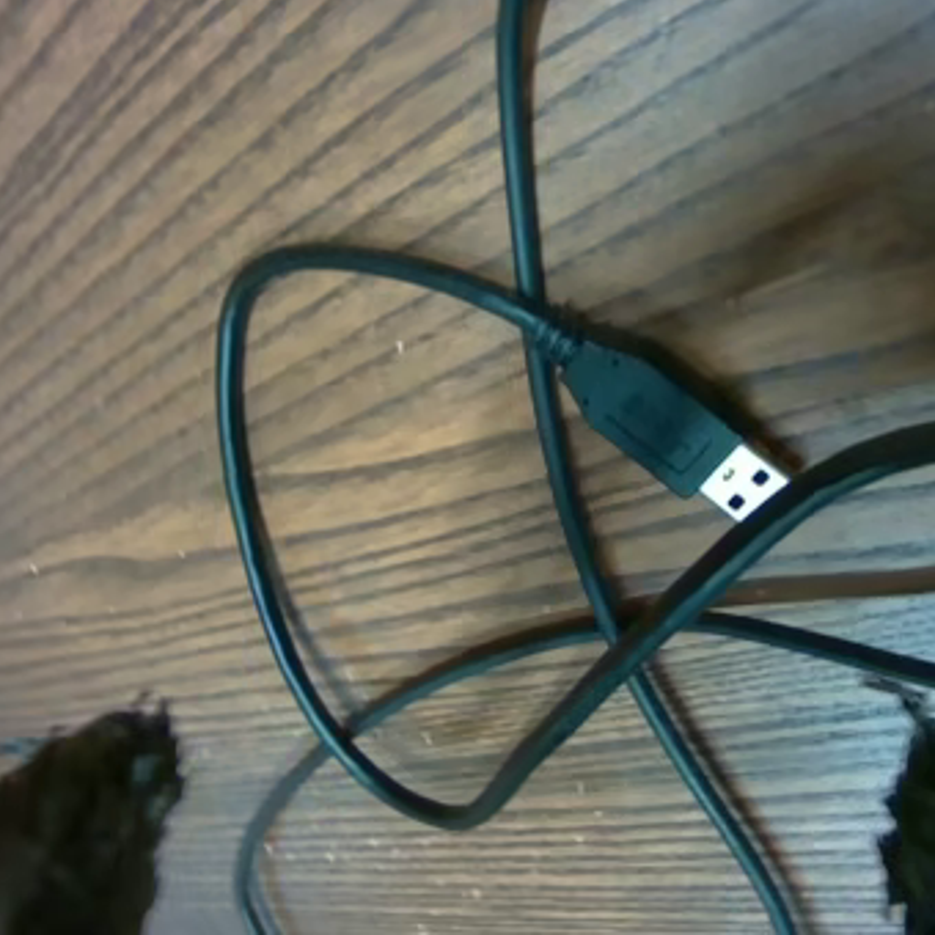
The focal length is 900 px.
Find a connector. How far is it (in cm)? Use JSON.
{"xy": [655, 416], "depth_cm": 14.0}
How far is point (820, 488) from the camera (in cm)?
13.7
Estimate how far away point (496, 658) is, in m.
0.17
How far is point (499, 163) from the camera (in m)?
0.14
